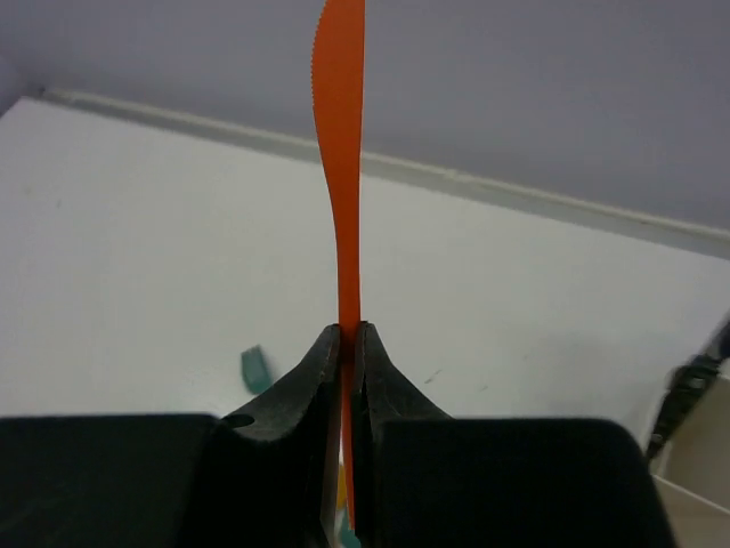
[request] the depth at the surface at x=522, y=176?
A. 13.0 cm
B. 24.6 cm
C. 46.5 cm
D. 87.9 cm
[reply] C
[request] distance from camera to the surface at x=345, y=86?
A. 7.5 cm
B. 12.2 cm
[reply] B
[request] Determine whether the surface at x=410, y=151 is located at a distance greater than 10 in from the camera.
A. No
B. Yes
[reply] B
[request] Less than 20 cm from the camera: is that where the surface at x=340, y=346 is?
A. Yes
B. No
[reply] A
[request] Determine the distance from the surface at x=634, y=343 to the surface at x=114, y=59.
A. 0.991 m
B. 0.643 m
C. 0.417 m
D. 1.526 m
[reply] B
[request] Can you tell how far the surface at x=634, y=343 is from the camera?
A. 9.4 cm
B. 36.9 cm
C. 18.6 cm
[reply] B
